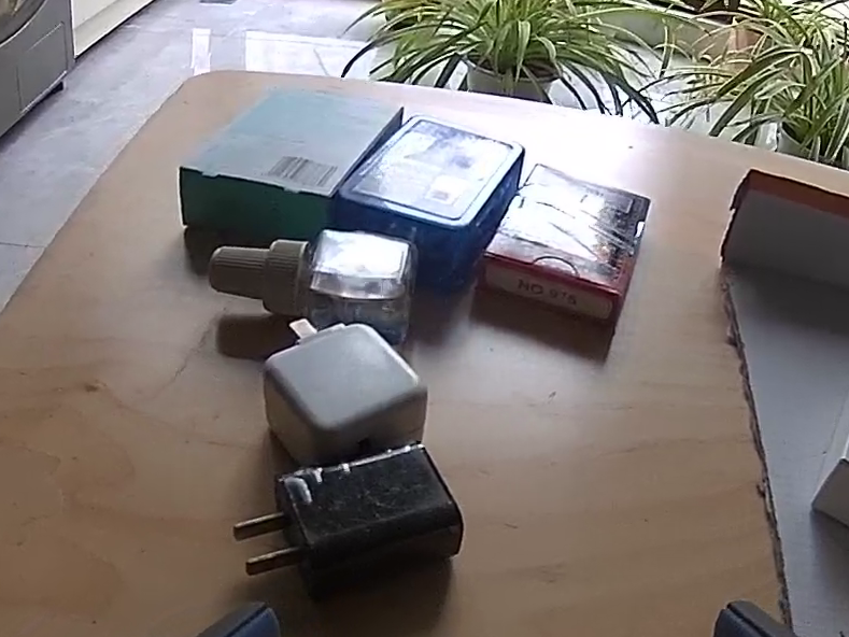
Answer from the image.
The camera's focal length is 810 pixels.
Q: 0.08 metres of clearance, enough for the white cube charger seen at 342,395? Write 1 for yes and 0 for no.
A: 1
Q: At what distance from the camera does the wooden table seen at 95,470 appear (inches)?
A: 9.0 inches
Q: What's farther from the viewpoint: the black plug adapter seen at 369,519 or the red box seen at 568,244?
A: The red box
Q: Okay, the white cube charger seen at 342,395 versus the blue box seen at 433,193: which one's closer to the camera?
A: The white cube charger
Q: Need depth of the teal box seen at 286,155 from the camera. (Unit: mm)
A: 316 millimetres
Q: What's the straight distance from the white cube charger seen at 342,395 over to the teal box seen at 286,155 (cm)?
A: 14.3 centimetres
